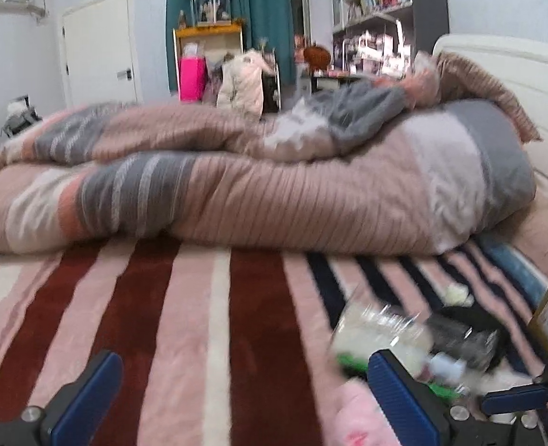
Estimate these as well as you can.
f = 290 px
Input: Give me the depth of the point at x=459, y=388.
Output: Roughly 19.2cm.
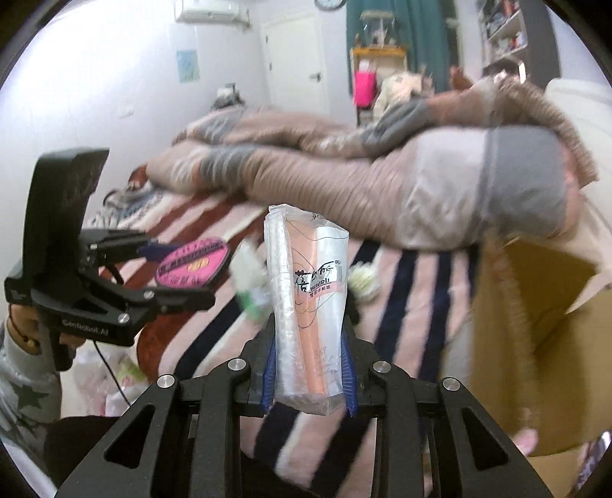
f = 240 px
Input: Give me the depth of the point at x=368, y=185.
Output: Roughly 40.5cm.
